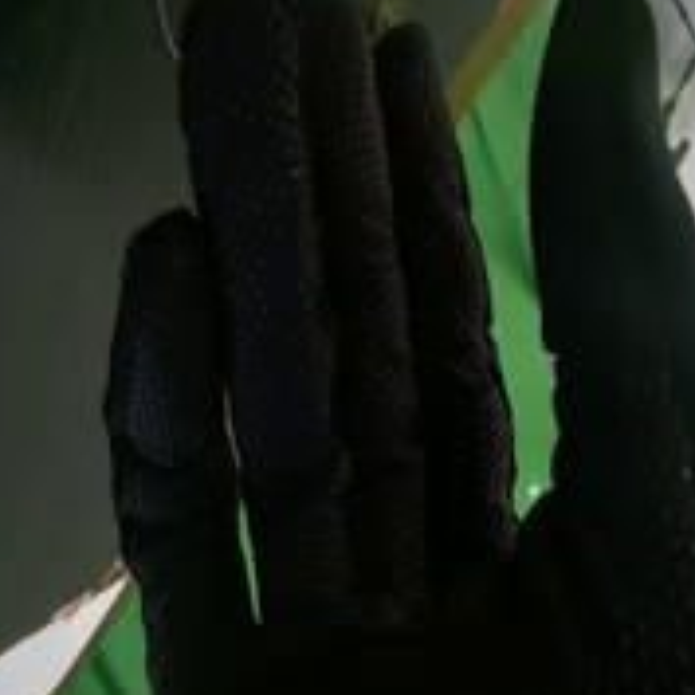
Tell me how far into the scene the spot at pixel [449, 9] sits, measured from the camera. Tell me briefly.
The depth of the spot at pixel [449, 9] is 0.281 meters.
Looking at this photo, what's the depth of the spot at pixel [104, 653]? Tell me briefly.
The spot at pixel [104, 653] lies at roughly 1.283 meters from the camera.
Where along the depth axis is the spot at pixel [488, 1], counting from the camera? Tell me briefly.
Measured from the camera, the spot at pixel [488, 1] is 0.334 meters away.
